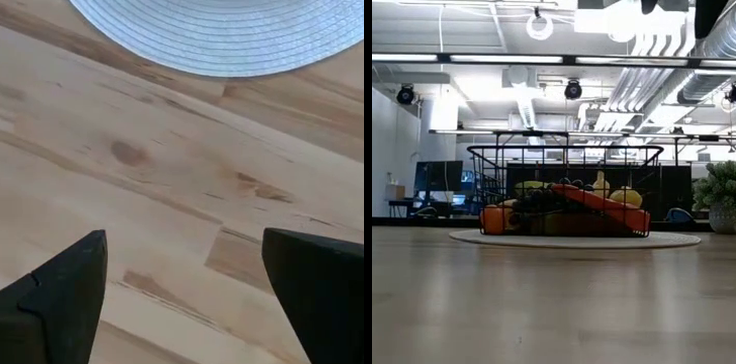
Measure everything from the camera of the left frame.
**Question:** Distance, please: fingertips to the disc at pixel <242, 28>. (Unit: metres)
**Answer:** 0.230

